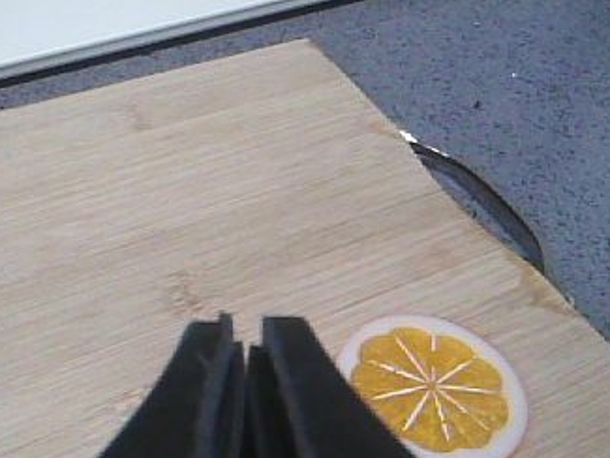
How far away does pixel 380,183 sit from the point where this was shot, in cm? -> ~36.0 cm
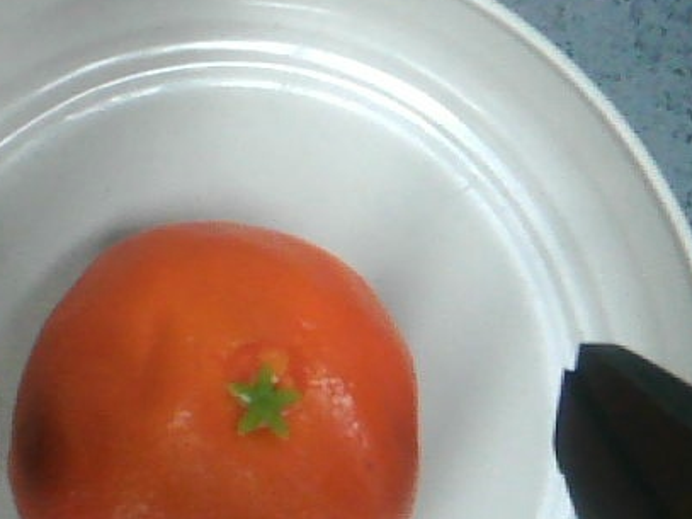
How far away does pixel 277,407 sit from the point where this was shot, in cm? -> ~12.3 cm
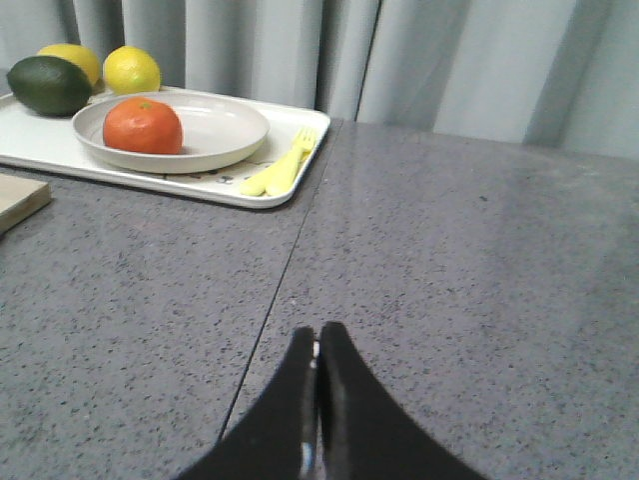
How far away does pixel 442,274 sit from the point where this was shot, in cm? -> ~38.4 cm
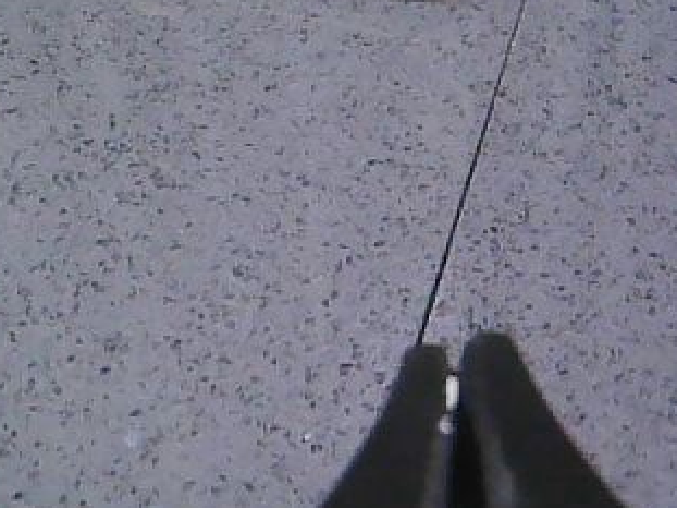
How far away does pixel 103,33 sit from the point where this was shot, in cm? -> ~39.4 cm
